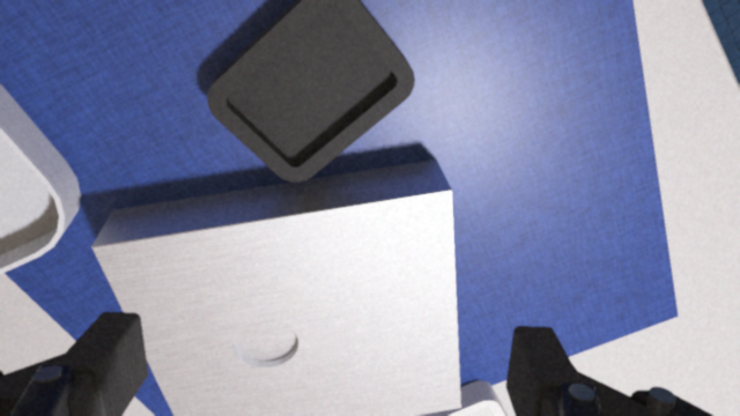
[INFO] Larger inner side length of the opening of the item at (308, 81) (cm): 7.1
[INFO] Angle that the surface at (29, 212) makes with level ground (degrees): 0
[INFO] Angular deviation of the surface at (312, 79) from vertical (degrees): 90
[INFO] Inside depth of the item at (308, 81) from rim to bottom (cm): 0.8
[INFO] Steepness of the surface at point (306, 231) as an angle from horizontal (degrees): 0
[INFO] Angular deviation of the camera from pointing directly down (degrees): 32
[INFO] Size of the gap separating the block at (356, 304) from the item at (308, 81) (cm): 0.8
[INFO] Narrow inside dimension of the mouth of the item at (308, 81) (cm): 5.0
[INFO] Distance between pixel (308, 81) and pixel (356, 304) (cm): 12.6
